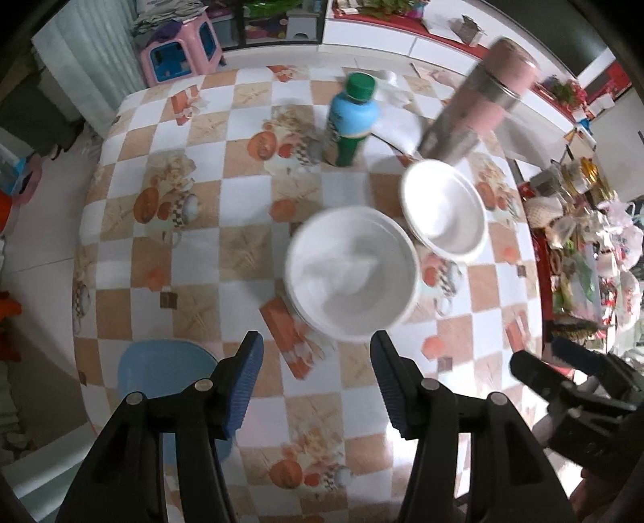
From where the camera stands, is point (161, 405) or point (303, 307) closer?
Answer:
point (161, 405)
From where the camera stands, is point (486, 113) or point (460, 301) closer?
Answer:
point (486, 113)
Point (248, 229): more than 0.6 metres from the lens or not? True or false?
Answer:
false
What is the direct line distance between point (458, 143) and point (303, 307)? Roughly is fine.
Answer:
approx. 0.28 metres
